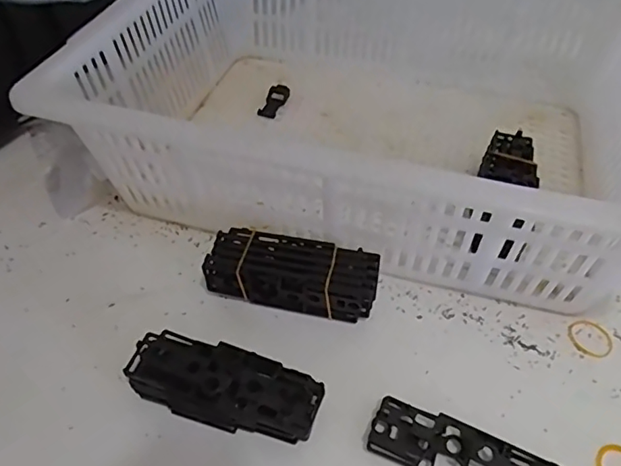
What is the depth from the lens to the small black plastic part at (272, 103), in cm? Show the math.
Edge pixels: (283, 85), (265, 117)
Physical span across the view ~ 4.1 cm
Span in the image = sqrt((283 - 265)**2 + (117 - 85)**2) = 37 px
Focal length ~ 530 px
Depth = focal length * physical span / span in the image = 530 * 4.1 / 37 = 58.7 cm
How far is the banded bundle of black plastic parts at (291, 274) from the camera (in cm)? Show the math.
Edge pixels: (204, 257), (376, 290)
Physical span across the view ~ 13.6 cm
Span in the image = sqrt((376 - 204)**2 + (290 - 257)**2) = 175 px
Depth = focal length * physical span / span in the image = 530 * 13.6 / 175 = 41.2 cm
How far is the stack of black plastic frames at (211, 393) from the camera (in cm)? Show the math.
Edge pixels: (131, 357), (315, 417)
Physical span across the view ~ 13.0 cm
Span in the image = sqrt((315 - 131)**2 + (417 - 357)**2) = 194 px
Depth = focal length * physical span / span in the image = 530 * 13.0 / 194 = 35.5 cm
